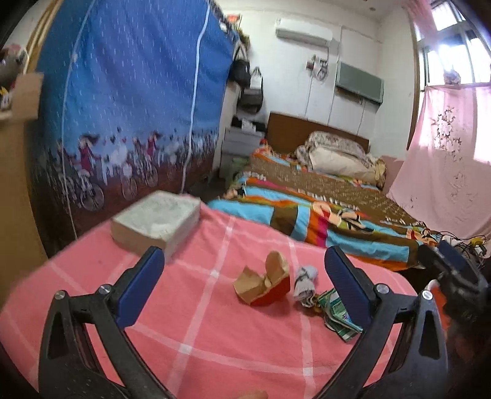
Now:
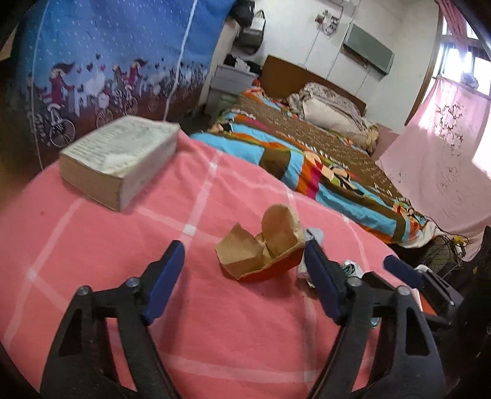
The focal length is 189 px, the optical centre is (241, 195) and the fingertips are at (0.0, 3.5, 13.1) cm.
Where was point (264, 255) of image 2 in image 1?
[266, 286]
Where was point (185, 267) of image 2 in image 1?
[212, 297]
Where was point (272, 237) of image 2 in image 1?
[273, 274]
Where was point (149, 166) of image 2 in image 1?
[182, 231]
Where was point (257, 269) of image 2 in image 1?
[261, 294]
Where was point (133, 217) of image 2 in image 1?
[174, 267]
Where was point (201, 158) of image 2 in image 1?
[219, 224]
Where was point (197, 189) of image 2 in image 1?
[218, 246]
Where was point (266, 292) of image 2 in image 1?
[270, 312]
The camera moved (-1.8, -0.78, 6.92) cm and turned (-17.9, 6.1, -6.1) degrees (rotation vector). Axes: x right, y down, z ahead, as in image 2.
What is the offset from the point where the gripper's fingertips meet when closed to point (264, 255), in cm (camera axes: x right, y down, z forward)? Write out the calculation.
Same point in image 1: (266, 286)
Lens distortion: too large to triangulate
Estimated depth ≈ 11.9 cm
Right of the camera = (x − centre x) × depth / focal length = (264 − 241) × 11.9 / 189 = 1.4 cm
Down from the camera = (y − centre y) × depth / focal length = (255 − 195) × 11.9 / 189 = 3.8 cm
From the fingertips = (right, down, depth) − fingertips = (1.4, 3.8, 11.9) − (0.0, 3.5, 13.1) = (1.4, 0.3, -1.2) cm
Is that point where the fingertips would close? yes
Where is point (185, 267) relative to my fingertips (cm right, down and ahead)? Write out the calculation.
Same point in image 1: (212, 297)
Lens distortion: too large to triangulate
Estimated depth ≈ 12.2 cm
Right of the camera ≈ -3.9 cm
Down from the camera ≈ 5.0 cm
From the fingertips = (right, down, depth) − fingertips = (-3.9, 5.0, 12.2) − (0.0, 3.5, 13.1) = (-3.9, 1.5, -0.9) cm
Is that point where the fingertips would close? maybe
